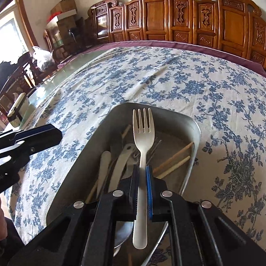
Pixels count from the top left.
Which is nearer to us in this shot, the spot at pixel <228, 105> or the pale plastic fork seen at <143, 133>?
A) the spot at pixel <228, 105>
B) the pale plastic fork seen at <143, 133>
B
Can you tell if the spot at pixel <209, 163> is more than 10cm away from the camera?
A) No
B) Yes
B
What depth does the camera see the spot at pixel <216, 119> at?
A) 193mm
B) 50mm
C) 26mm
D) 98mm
A
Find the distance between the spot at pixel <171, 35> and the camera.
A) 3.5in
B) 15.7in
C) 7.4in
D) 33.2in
D
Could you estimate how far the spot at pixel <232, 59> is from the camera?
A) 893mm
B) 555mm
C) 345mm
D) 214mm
B
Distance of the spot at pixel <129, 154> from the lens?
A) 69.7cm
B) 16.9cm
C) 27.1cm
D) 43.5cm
B
